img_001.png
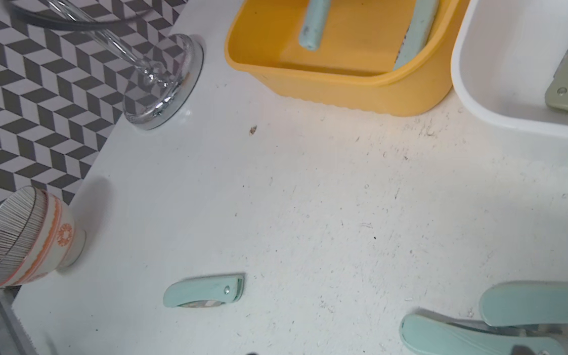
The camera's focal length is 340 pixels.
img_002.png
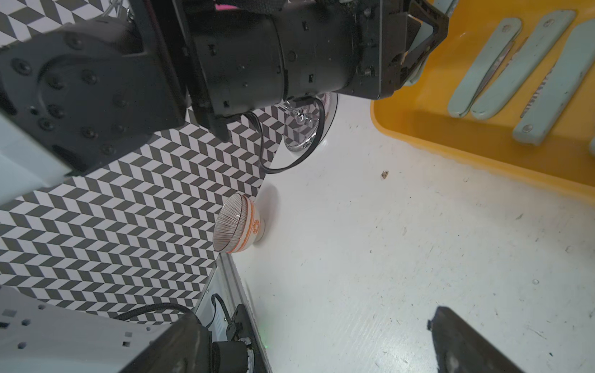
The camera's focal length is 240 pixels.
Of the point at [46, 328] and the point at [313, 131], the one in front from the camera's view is the point at [46, 328].
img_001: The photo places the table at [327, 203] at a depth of 29.3 cm.
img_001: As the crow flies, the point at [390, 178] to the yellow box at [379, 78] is 7.5 cm.
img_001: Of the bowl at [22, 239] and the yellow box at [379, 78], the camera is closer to the yellow box.
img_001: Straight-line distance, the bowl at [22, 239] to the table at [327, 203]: 36.9 cm.
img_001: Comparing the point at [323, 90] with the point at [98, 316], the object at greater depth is the point at [98, 316].
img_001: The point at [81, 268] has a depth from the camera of 49.9 cm.
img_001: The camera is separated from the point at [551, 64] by 21.2 cm.
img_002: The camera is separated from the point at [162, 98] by 12.9 cm.
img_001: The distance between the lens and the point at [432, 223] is 22.9 cm.
